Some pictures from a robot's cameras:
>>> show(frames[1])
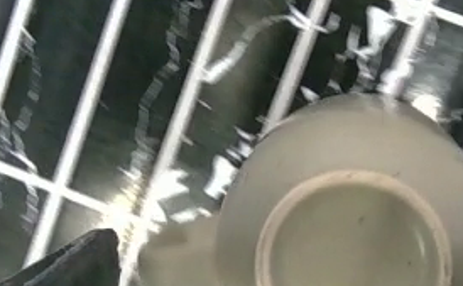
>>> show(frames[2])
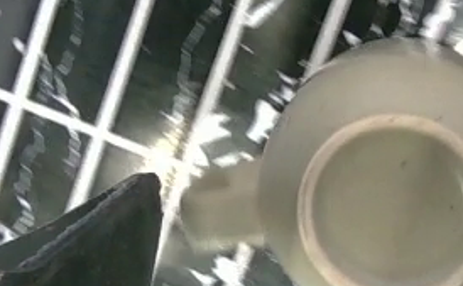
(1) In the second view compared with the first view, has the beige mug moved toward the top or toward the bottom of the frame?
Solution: Toward the top.
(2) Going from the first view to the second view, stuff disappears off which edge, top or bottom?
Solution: Top.
